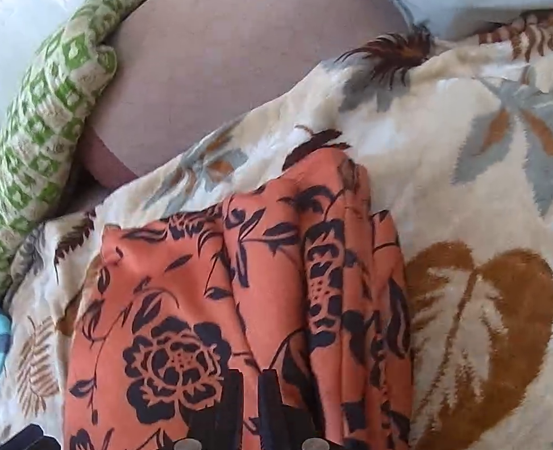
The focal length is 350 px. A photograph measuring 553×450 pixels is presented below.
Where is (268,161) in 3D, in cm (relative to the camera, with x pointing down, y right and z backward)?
(-5.7, -0.7, -31.4)

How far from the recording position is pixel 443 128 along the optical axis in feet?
0.772

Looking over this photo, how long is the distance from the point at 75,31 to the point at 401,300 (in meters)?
0.464

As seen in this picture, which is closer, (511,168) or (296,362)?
(296,362)

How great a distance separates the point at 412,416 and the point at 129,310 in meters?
0.186

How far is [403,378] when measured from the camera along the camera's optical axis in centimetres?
14.5

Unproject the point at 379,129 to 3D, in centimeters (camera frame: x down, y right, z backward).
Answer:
(-8.1, 8.6, -27.8)

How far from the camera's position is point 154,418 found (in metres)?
0.156

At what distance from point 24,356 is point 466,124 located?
586 millimetres

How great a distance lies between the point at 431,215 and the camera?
0.210 metres

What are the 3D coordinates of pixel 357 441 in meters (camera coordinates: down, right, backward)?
(0.076, 0.031, -0.106)

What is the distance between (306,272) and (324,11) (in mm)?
338

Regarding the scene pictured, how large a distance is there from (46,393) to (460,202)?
1.489 ft

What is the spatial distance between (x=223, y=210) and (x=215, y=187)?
0.403 ft

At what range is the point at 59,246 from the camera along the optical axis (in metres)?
0.434

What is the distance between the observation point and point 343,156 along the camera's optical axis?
21.0cm

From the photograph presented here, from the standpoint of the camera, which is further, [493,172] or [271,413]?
[493,172]

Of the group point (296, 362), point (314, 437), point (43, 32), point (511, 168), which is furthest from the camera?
point (43, 32)

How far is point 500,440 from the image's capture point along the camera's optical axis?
116 mm

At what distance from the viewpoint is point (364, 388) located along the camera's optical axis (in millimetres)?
123

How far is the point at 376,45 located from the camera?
282mm

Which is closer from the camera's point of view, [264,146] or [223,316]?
[223,316]

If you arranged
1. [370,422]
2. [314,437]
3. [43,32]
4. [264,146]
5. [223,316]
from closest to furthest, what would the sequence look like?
[314,437] < [370,422] < [223,316] < [264,146] < [43,32]
